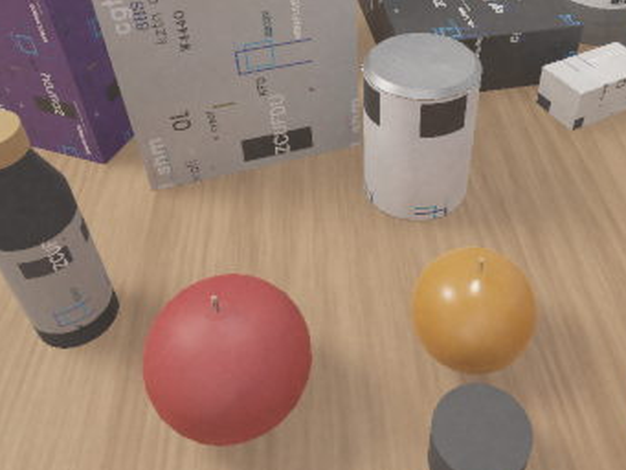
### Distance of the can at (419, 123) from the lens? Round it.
Maybe 37 centimetres.

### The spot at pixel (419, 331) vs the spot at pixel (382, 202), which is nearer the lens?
The closer one is the spot at pixel (419, 331).

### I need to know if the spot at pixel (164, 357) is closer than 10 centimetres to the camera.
Nope

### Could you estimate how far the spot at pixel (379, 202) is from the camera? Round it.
Roughly 44 centimetres.

